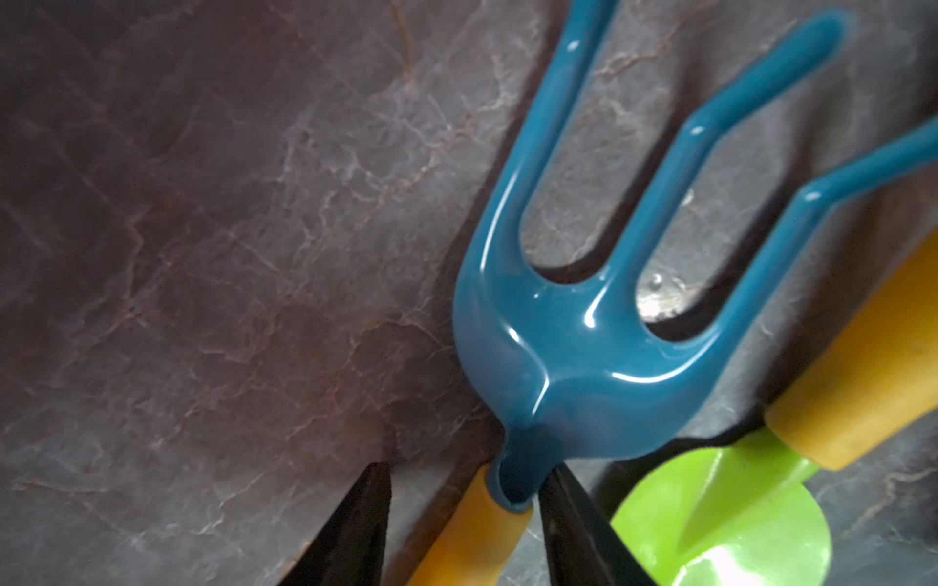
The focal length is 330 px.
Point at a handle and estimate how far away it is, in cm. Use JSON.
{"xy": [474, 546], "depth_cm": 8.9}
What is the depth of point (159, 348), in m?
0.090
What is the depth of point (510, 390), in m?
0.085
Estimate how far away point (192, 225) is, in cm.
8.1
